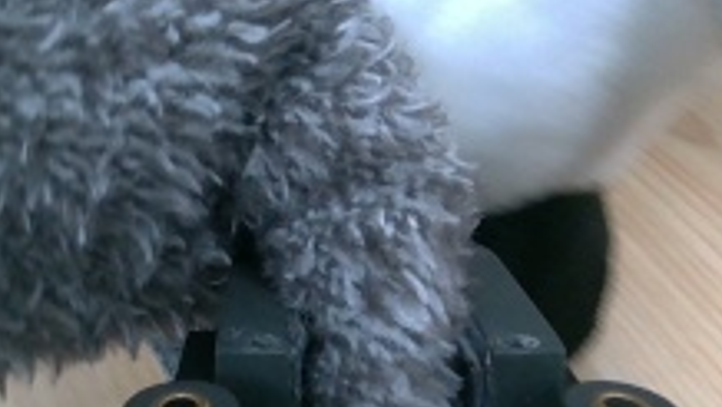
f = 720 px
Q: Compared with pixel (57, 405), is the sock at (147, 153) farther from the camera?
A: no
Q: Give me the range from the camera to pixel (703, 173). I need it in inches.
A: 8.3 in
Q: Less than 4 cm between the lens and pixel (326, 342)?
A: no
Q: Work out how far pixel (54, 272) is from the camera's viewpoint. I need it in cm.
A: 8.1 cm
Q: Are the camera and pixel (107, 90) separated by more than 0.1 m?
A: no
